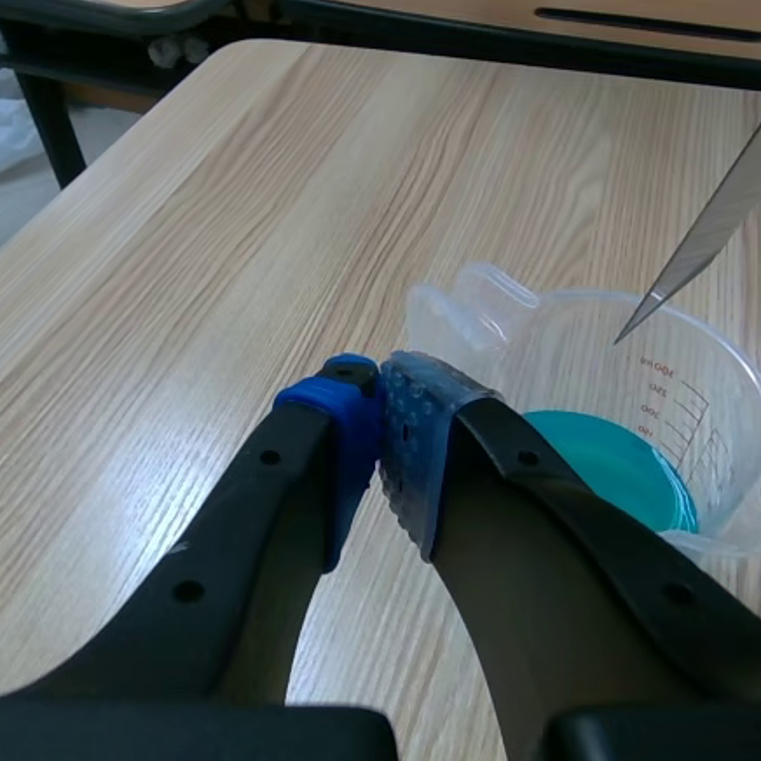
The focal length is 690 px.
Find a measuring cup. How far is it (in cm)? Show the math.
Position in the image: (674, 390)
Endpoints: (471, 266), (760, 494)
Apparent size = √((760 - 471)² + (494 - 266)²) = 368 px
Real size ≈ 11.3 cm
Depth = focal length · real size / apparent size = 690 · 11.3 / 368 = 21.2 cm
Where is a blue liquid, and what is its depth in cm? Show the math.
Position in the image: (611, 459)
Endpoints: (544, 410), (697, 525)
Apparent size = √((697 - 544)² + (525 - 410)²) = 191 px
Real size ≈ 6.5 cm
Depth = focal length · real size / apparent size = 690 · 6.5 / 191 = 23.5 cm
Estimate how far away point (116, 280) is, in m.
0.387
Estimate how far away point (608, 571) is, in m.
0.064
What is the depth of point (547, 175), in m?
0.419
